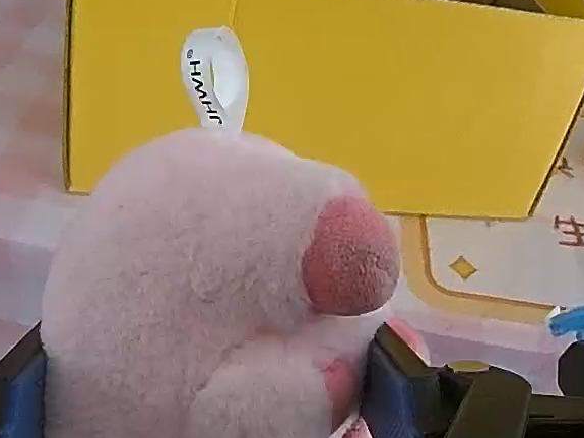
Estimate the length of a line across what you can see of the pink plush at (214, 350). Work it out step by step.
True span ≈ 5.5 cm
Endpoints: (40, 324), (362, 372)
Apparent span = √((362 - 40)² + (372 - 324)²) = 326 px
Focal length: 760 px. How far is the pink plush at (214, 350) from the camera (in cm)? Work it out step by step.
Distance = focal length · true span / apparent span = 760 · 5.5 / 326 = 12.8 cm
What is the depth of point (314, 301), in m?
0.115
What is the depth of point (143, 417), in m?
0.115
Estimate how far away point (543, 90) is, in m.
0.335
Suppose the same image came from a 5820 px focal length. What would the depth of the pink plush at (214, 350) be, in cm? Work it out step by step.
Distance = focal length · true span / apparent span = 5820 · 5.5 / 326 = 98.2 cm
